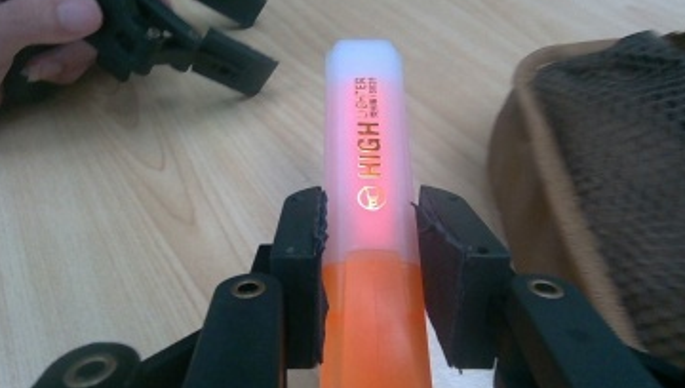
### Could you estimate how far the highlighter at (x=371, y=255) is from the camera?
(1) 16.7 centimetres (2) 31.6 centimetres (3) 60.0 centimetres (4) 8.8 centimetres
4

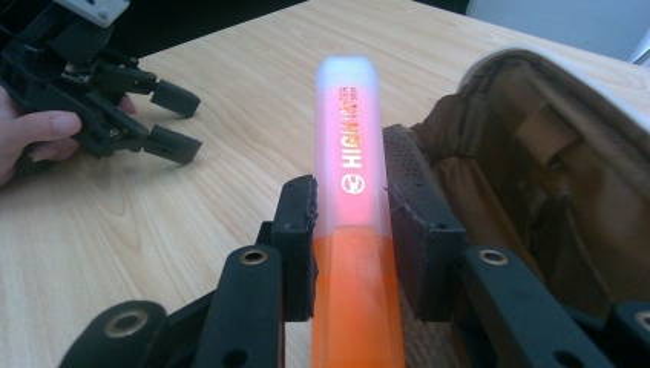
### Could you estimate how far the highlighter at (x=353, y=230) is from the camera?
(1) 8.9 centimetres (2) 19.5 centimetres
1

